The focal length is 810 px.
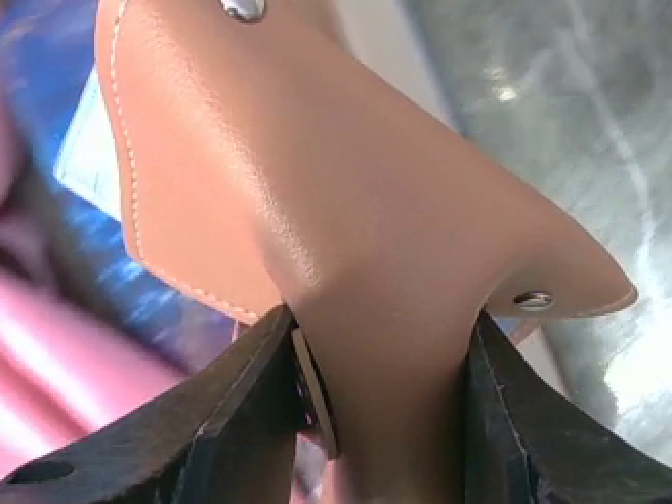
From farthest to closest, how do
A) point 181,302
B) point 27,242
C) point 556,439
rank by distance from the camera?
point 27,242 → point 181,302 → point 556,439

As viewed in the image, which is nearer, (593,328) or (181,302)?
(593,328)

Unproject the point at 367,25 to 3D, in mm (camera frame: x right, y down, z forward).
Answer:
(9, -60, 212)

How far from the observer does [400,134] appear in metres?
0.13

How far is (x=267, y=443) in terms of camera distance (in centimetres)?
11.0

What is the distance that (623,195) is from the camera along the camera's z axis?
0.22m

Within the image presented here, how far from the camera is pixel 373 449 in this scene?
13.3 cm

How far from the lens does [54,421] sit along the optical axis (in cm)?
28.5

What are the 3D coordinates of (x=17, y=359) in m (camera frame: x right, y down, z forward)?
(-0.111, 0.037, 0.293)

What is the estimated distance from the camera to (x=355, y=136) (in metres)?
0.13

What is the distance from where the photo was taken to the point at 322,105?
0.415 ft

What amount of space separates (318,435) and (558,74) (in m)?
0.13

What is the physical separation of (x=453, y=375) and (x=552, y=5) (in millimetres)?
123

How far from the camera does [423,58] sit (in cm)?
22.9

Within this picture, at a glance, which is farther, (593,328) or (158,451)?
(593,328)

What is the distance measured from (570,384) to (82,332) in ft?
0.56

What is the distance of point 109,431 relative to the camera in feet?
0.30

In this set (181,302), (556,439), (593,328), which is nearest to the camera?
(556,439)

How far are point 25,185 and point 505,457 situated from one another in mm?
279

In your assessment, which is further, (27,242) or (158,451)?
(27,242)

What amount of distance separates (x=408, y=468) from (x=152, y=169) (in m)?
0.07

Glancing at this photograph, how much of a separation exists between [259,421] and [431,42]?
15.5 cm

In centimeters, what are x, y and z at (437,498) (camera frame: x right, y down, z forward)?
(1.7, 4.1, 13.5)
